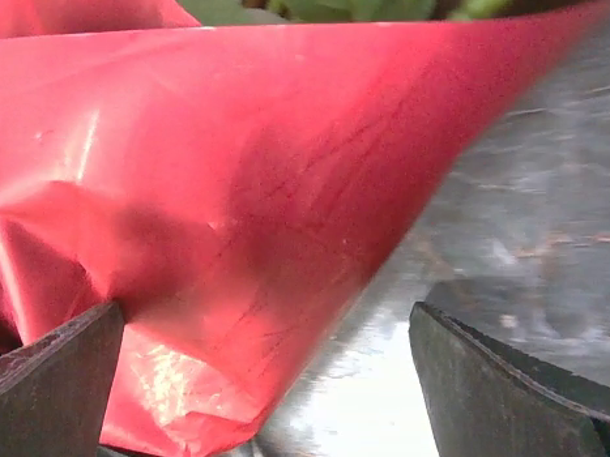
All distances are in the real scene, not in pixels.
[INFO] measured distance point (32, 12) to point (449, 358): 0.154 meters
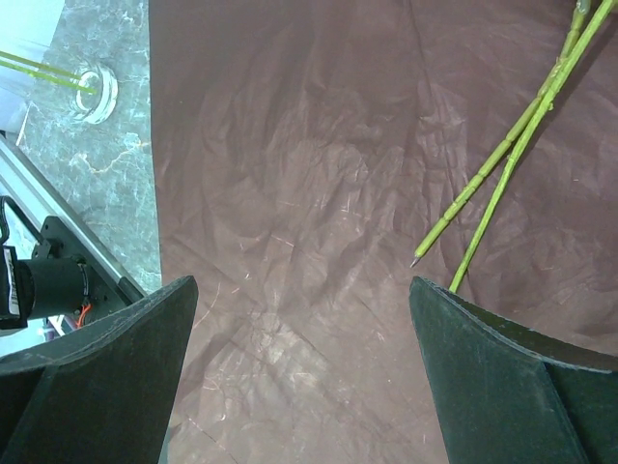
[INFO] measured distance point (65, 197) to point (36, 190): 0.064 meters
